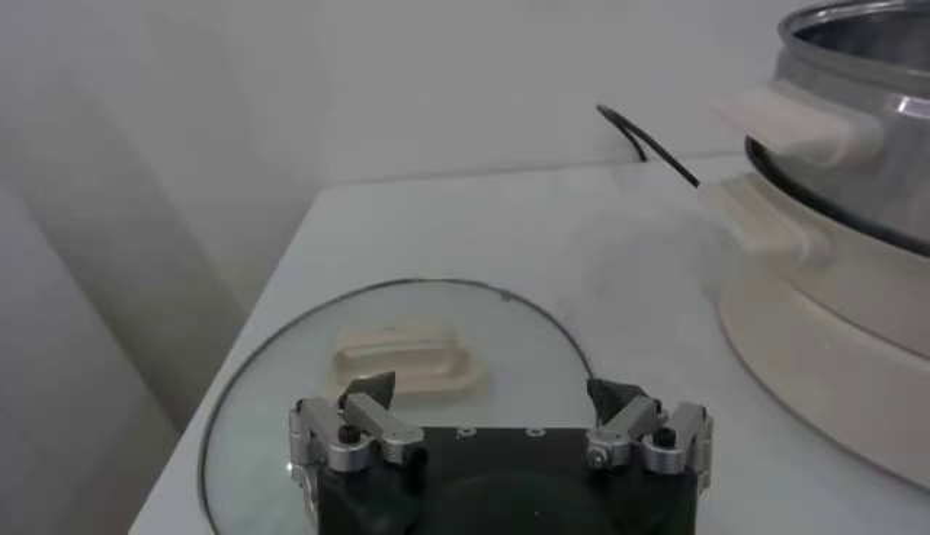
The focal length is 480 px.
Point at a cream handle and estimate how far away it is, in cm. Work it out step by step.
Location: (407, 364)
Opposite edges: (330, 363), (477, 355)
Apparent span = √((477 - 330)² + (363 - 355)²) = 147 px
Real span ≈ 10.4 cm
Depth = focal length · real span / apparent span = 480 · 10.4 / 147 = 34.0 cm
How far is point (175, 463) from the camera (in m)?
0.33
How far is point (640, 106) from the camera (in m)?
0.62
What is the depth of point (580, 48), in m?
0.58
